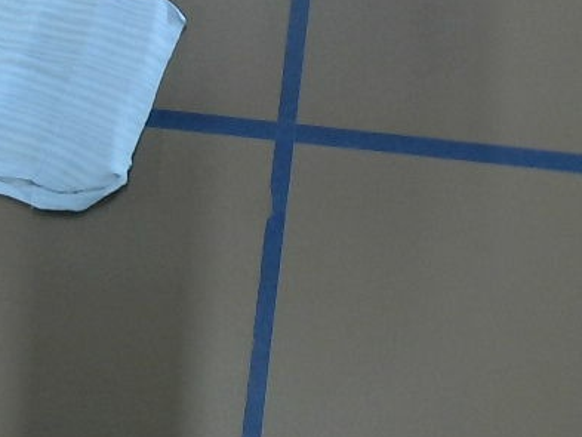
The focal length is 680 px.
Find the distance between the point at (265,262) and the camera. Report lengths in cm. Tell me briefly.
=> The point at (265,262) is at a depth of 35.9 cm.
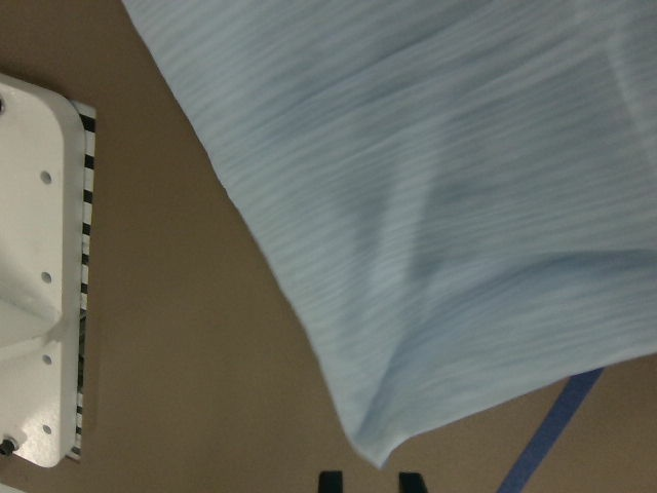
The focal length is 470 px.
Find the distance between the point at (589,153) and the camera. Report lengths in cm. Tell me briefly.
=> The point at (589,153) is at a depth of 17.1 cm.
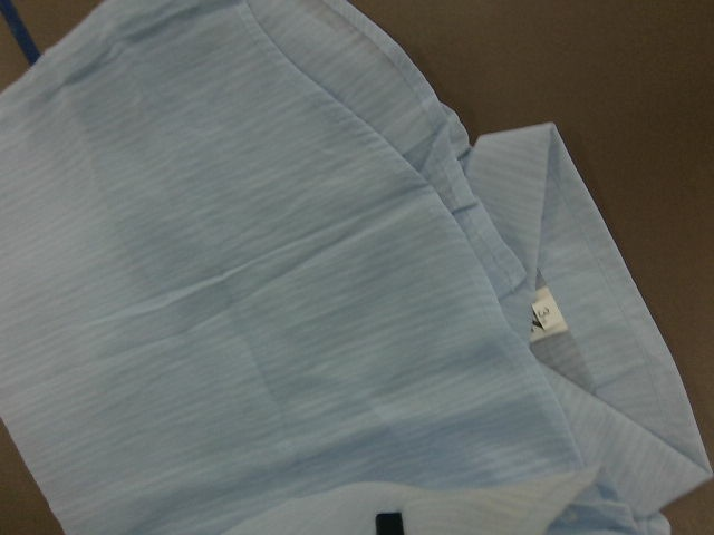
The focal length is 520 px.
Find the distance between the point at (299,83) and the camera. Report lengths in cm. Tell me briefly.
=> The point at (299,83) is at a depth of 28.9 cm.
